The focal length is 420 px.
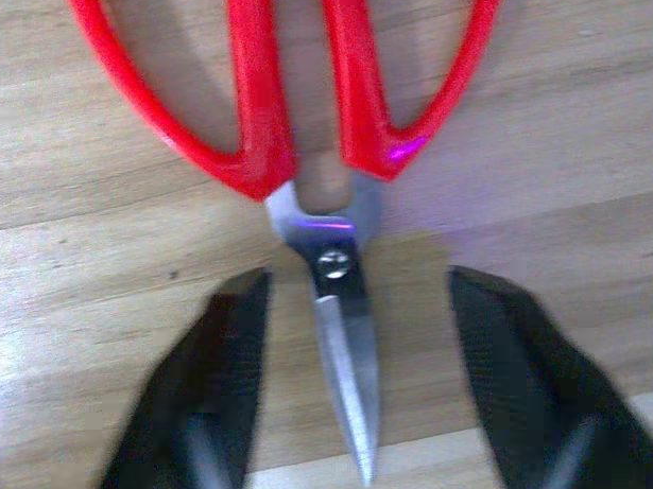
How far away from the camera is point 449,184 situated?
4.07 inches

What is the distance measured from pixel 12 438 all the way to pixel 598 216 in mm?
170

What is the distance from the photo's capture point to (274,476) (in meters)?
0.12

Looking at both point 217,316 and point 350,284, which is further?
point 350,284

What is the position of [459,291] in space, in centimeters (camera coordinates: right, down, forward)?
(3.2, 1.1, 10.3)

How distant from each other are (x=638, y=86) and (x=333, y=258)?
8.5cm

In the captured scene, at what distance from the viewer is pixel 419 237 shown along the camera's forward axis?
0.11 meters

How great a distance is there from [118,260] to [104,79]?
4.3 centimetres

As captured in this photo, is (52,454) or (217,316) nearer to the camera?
(217,316)

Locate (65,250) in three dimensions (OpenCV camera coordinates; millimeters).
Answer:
(-65, 2, 102)

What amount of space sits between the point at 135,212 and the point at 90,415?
0.195ft

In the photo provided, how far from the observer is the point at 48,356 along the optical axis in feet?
0.36

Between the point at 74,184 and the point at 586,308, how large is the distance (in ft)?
0.45

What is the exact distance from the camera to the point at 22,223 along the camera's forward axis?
0.10 meters

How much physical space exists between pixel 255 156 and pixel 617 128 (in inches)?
3.50

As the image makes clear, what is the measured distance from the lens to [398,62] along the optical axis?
0.10 metres

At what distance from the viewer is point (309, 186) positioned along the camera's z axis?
0.333ft

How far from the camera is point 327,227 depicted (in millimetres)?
101

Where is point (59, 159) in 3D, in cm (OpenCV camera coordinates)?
(-6.2, -2.0, 9.6)

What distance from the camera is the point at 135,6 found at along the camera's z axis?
8.8 centimetres
